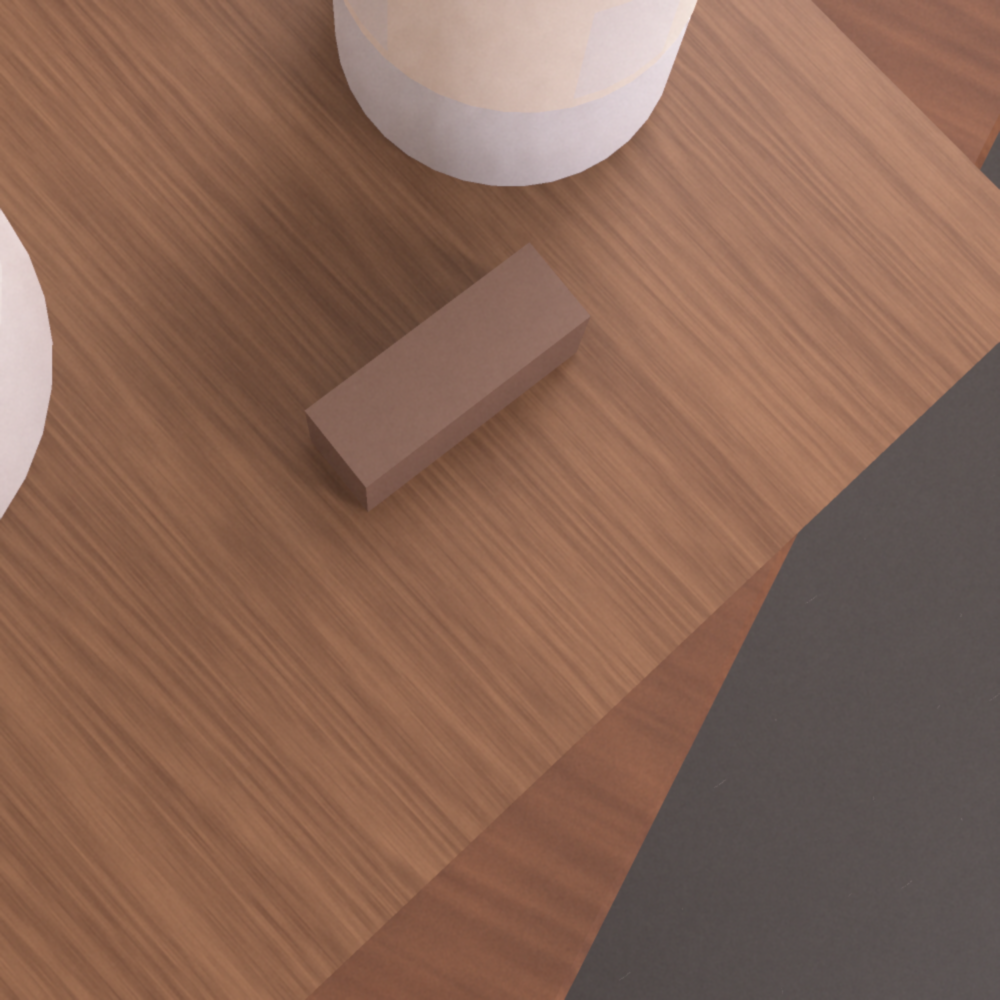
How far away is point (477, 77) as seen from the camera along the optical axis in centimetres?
32.5

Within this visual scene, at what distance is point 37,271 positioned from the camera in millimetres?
368

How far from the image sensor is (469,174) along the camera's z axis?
0.373 m

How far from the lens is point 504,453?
1.203 feet

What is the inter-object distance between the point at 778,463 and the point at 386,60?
117 millimetres

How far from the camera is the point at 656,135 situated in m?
0.382

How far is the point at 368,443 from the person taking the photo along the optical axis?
0.338 metres

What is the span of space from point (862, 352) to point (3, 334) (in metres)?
0.180

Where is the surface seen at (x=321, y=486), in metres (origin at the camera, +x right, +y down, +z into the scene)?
(-0.037, -0.003, 0.363)

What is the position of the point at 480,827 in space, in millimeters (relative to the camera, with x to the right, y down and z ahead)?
(-4, 67, 352)

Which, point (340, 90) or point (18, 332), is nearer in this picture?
point (18, 332)

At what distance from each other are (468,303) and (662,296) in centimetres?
5.2

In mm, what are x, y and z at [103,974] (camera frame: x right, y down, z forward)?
(-78, 94, 342)

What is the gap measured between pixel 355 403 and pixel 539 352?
38 millimetres

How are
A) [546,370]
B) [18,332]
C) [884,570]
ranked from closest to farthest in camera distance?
1. [18,332]
2. [546,370]
3. [884,570]

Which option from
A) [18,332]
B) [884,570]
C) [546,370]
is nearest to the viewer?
[18,332]

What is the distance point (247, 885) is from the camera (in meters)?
0.347

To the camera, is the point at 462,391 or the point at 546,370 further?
the point at 546,370

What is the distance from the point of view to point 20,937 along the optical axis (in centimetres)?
34.3

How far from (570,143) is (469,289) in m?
0.041

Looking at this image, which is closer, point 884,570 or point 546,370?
point 546,370

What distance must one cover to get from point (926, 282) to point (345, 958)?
0.190 meters

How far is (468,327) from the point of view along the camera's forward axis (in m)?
0.343
